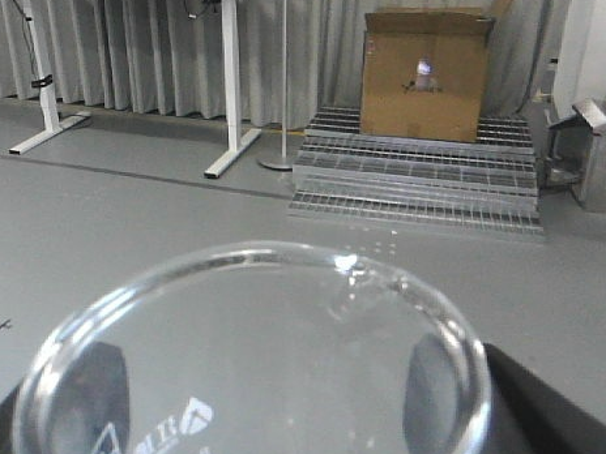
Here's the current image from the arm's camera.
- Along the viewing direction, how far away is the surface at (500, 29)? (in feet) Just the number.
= 10.0
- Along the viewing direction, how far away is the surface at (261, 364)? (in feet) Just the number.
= 0.4
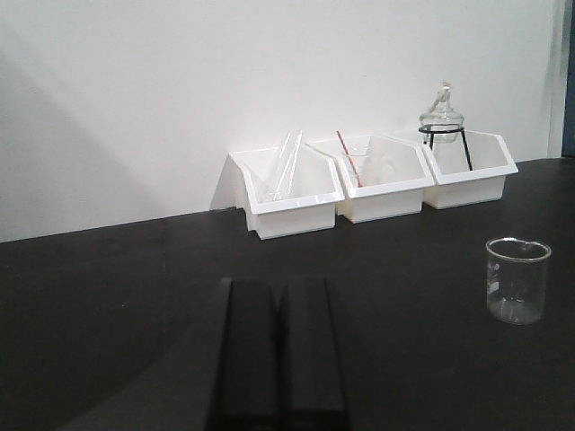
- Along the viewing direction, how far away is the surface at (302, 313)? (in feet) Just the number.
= 0.3
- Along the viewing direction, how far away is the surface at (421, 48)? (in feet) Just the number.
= 3.0
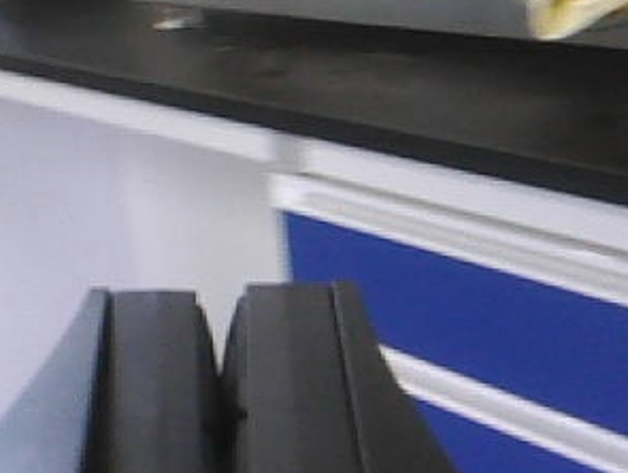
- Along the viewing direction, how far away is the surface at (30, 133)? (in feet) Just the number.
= 4.1
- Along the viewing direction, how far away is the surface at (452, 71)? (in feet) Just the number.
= 3.0
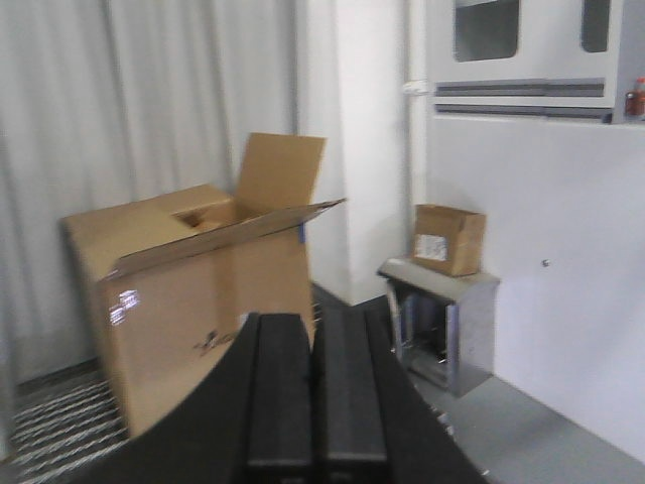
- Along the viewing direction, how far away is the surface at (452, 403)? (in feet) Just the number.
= 5.2
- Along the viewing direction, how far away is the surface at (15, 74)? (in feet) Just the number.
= 4.6
